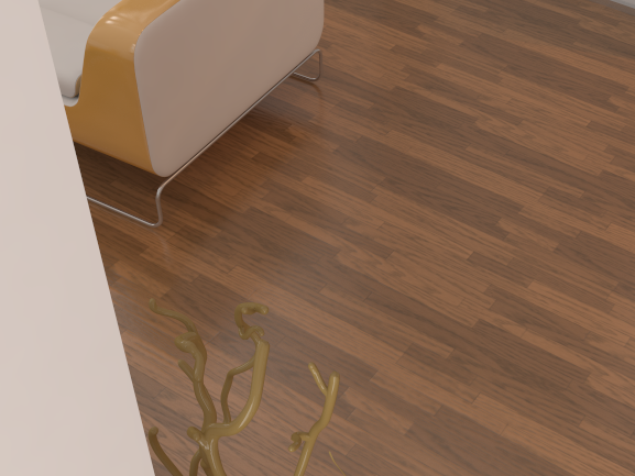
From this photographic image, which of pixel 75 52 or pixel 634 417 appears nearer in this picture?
pixel 634 417

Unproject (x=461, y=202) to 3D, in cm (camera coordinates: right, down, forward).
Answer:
(44, -11, 299)

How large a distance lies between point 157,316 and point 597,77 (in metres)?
1.83

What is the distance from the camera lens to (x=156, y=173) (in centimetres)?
277

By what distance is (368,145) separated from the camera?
3.21m

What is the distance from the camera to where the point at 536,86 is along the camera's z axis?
3.45 meters

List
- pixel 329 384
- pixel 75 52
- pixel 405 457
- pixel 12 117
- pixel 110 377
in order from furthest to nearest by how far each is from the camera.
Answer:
pixel 75 52 > pixel 405 457 > pixel 329 384 > pixel 110 377 > pixel 12 117

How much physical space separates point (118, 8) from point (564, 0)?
6.65ft

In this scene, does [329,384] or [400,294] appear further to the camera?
[400,294]

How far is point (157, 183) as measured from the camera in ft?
10.1

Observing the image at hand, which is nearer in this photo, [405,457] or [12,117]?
[12,117]

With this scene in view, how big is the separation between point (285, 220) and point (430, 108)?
75cm

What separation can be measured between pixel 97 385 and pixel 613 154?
2.74m

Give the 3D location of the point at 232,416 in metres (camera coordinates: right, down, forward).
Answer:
(-0.21, 0.44, 2.41)

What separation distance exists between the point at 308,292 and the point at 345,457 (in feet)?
1.83

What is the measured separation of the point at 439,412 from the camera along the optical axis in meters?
2.40

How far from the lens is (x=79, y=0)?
10.5 ft

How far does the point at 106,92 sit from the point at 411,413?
116 centimetres

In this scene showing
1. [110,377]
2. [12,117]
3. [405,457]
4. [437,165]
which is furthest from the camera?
[437,165]

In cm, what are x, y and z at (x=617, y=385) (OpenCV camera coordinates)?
(77, 38, 245)

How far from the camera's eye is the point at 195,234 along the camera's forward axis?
9.53ft

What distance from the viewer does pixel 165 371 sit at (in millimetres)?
2524

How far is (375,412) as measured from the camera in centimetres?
241
